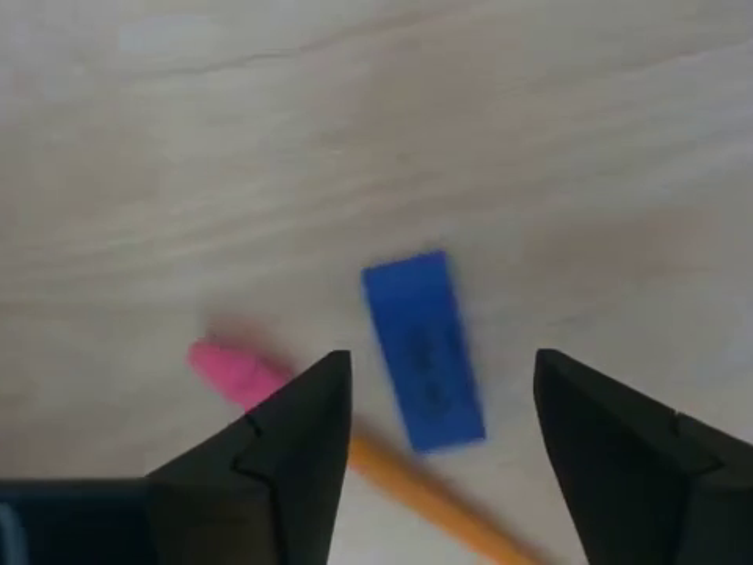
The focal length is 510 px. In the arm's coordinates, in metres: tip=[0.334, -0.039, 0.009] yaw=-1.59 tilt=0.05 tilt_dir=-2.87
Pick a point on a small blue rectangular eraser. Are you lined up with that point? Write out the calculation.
Small blue rectangular eraser: at (427, 352)
Where the gripper would land: (440, 342)
Offset right in the picture: about -0.003 m
Offset up in the picture: about -0.003 m
Picture right, in the arm's axes = (cos(yaw), sin(yaw)) = (cos(-1.59), sin(-1.59)) = (-0.019, -1.000)
Picture up, in the arm's axes = (-sin(yaw), cos(yaw)) = (1.000, -0.019)
Move = offset right * picture right + offset up * picture up = -0.003 * (-0.019, -1.000) + (-0.003) * (1.000, -0.019) = (-0.003, 0.003) m
Goal = tip + move = (0.334, -0.039) + (-0.003, 0.003) = (0.331, -0.036) m
Length of the move = sqrt((-0.003)^2 + 0.003^2) = 0.004 m
Lined up (within 0.02 m)? 0.004 < 0.02, so yes
